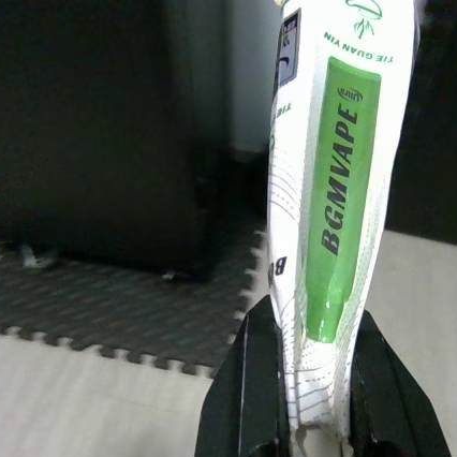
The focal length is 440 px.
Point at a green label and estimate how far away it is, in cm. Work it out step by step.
Position in the image: (352, 88)
Endpoints: (321, 341), (354, 68)
Apparent size = √((354 - 321)² + (341 - 68)²) = 275 px
Actual size ≈ 5.3 cm
Depth = focal length · actual size / apparent size = 440 · 5.3 / 275 = 8.5 cm
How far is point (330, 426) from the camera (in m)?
0.073
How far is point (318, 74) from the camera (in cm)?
8.8
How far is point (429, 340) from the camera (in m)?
0.906
